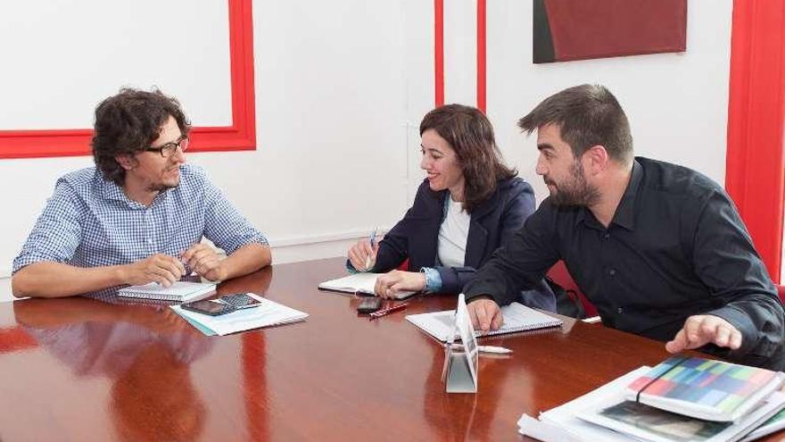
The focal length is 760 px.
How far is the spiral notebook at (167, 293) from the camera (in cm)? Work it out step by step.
Edge pixels: (117, 291), (216, 291)
Real size across the view ≈ 27.6 cm
Size in pixels = 216 − 117 = 99 px
Depth = focal length × real size ÷ size in pixels = 760 × 27.6 ÷ 99 = 211.9 cm
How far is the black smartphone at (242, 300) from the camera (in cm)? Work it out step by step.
Edge pixels: (221, 300), (259, 300)
Real size across the view ≈ 10.0 cm
Size in pixels = 259 − 221 = 38 px
Depth = focal length × real size ÷ size in pixels = 760 × 10.0 ÷ 38 = 200.0 cm
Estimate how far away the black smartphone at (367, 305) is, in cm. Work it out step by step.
Edge pixels: (357, 305), (381, 305)
Real size across the view ≈ 6.0 cm
Size in pixels = 381 − 357 = 24 px
Depth = focal length × real size ÷ size in pixels = 760 × 6.0 ÷ 24 = 190.0 cm
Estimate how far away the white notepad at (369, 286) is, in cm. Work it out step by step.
Edge pixels: (322, 282), (416, 292)
Real size across the view ≈ 27.5 cm
Size in pixels = √((416 − 322)² + (292 − 282)²) = 95 px
Depth = focal length × real size ÷ size in pixels = 760 × 27.5 ÷ 95 = 220.0 cm
